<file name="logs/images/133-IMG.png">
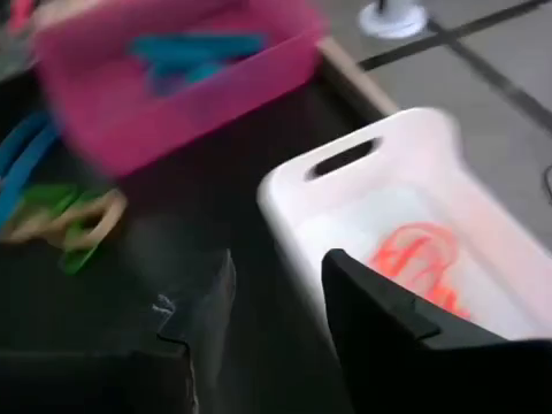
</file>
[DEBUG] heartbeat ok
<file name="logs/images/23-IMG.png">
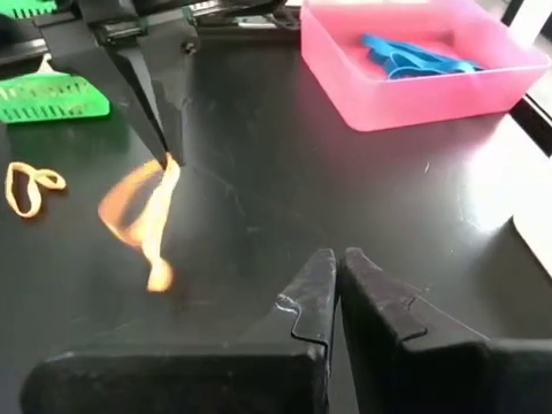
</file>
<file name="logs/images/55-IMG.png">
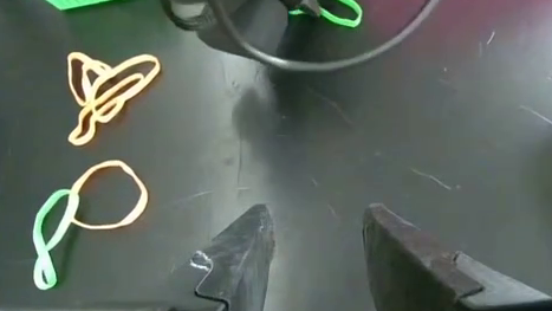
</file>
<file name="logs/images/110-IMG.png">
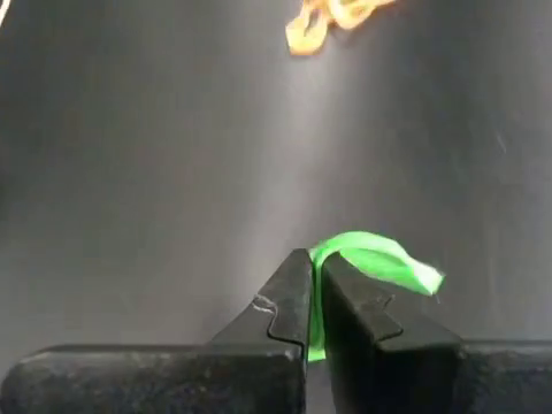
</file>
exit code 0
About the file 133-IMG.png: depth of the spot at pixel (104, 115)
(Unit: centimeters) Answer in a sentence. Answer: The depth is 38.3 centimeters.
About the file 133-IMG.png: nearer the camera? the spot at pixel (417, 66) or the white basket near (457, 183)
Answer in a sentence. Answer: The white basket near (457, 183) is nearer.
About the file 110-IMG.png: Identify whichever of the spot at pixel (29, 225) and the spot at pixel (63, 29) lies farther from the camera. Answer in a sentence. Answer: I think the spot at pixel (63, 29).
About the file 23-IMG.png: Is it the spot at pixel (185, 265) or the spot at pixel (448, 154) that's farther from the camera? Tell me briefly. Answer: The spot at pixel (448, 154).
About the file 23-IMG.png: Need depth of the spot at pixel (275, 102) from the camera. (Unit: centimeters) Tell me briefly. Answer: 41.6 centimeters from the camera.
